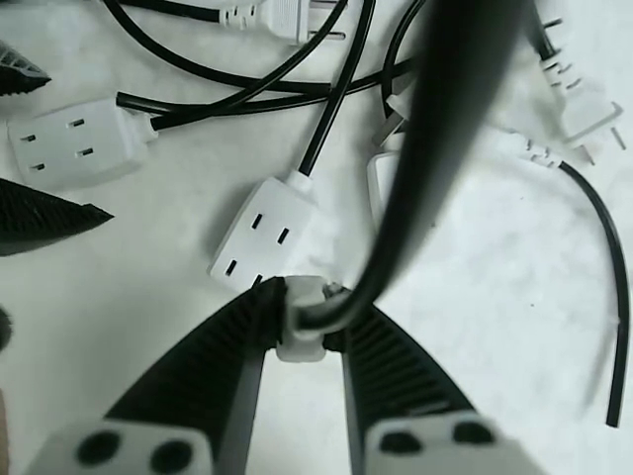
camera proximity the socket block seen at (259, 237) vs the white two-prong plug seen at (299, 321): the white two-prong plug
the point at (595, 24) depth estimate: 19.0 cm
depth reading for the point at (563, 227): 19.6 cm
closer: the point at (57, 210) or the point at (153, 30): the point at (57, 210)
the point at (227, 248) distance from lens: 18.1 cm
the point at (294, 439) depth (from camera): 20.2 cm
